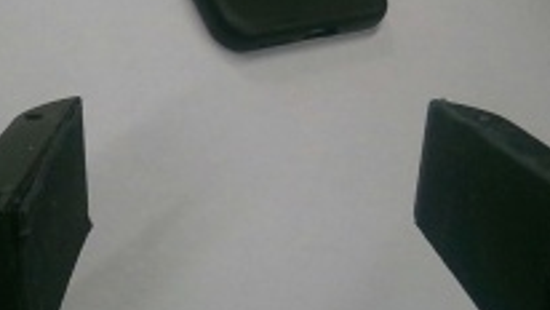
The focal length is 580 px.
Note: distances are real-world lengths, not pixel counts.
Distance from the spot at pixel (36, 236) to the spot at pixel (116, 97)? A rough figure will do. Answer: Close to 10 centimeters.
Depth estimate for the spot at pixel (353, 185), please. A rough figure will do. Answer: It's 20 centimeters away.
Next, the distance between the spot at pixel (353, 185) and the spot at pixel (476, 20). A rough figure will do. Answer: Approximately 12 centimeters.
What depth does the camera see the spot at pixel (36, 236) at? A rough figure will do. Answer: That's 7 centimeters.
